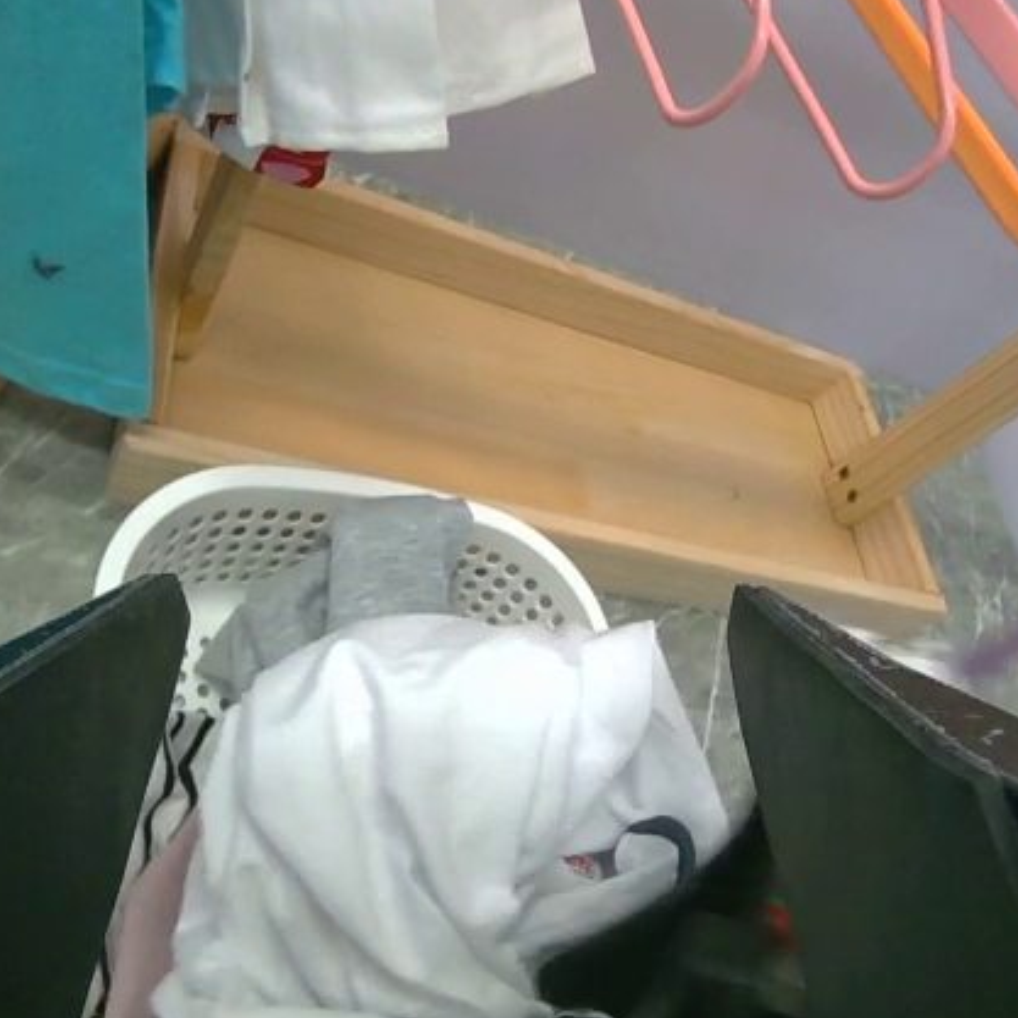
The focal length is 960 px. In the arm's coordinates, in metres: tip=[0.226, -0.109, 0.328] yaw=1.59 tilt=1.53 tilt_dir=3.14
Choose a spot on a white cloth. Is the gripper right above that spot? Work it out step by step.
White cloth: at (352, 20)
Spot straight below the gripper: (78, 956)
Error right in the image ≈ -0.028 m, after correcting for the viewing angle (in raw pixels, the point is right of the landing spot)
Error up in the image ≈ 0.190 m
Image right, in the arm's axes = (cos(yaw), sin(yaw)) = (cos(1.59), sin(1.59)) = (-0.019, 1.000)
Image up, in the arm's axes = (-sin(yaw), cos(yaw)) = (-1.000, -0.019)
Move = error right * image right + error up * image up = -0.028 * (-0.019, 1.000) + 0.190 * (-1.000, -0.019) = (-0.189, -0.032) m
Target = tip + move = (0.226, -0.109) + (-0.189, -0.032) = (0.037, -0.141) m
Distance to move = sqrt((-0.189)^2 + (-0.032)^2) = 0.192 m
Lined up (within 0.02 m)? 0.192 >= 0.02, so no
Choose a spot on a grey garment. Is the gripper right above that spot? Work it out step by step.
Grey garment: at (384, 562)
Spot straight below the gripper: (78, 956)
Error right in the image ≈ 0.065 m
Error up in the image ≈ 0.137 m
Image right, in the arm's axes = (cos(yaw), sin(yaw)) = (cos(1.59), sin(1.59)) = (-0.019, 1.000)
Image up, in the arm's axes = (-sin(yaw), cos(yaw)) = (-1.000, -0.019)
Move = error right * image right + error up * image up = 0.065 * (-0.019, 1.000) + 0.137 * (-1.000, -0.019) = (-0.138, 0.062) m
Target = tip + move = (0.226, -0.109) + (-0.138, 0.062) = (0.088, -0.047) m
Distance to move = sqrt((-0.138)^2 + 0.062^2) = 0.151 m
Lined up (within 0.02 m)? 0.151 >= 0.02, so no
